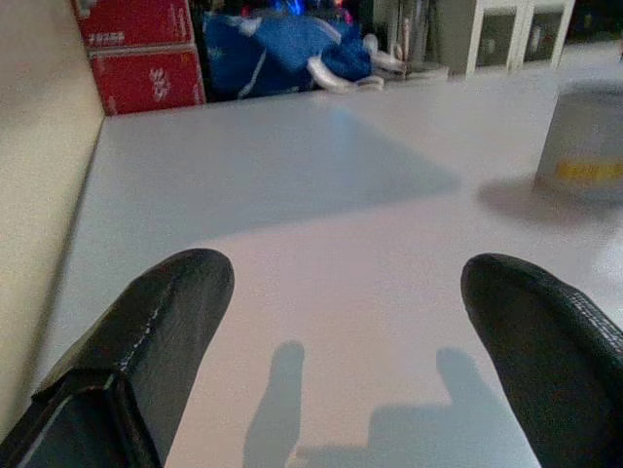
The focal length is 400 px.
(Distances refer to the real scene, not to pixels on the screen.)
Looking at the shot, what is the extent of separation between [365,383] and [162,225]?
0.710 feet

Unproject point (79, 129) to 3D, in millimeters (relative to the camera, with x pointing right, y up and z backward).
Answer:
(-267, 118, -447)

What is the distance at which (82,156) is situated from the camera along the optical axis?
0.435 metres

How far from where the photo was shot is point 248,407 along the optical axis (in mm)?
177

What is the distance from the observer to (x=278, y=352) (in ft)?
0.665

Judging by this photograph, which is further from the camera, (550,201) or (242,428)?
(550,201)

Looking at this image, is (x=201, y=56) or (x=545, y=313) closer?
(x=545, y=313)

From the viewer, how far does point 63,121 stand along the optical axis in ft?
1.281

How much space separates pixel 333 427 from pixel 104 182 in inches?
13.84

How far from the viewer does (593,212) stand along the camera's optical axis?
12.08 inches

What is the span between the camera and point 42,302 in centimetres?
24.6

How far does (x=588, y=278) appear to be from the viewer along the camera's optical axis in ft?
0.789

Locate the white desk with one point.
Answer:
[292,196]

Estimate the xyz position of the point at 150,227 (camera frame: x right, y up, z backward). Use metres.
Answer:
(-0.134, 0.005, -0.322)

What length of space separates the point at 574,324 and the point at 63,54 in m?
0.549

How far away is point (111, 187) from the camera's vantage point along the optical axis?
39.4 centimetres

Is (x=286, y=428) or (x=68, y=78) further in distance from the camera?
(x=68, y=78)

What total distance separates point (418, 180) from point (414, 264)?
0.447 ft
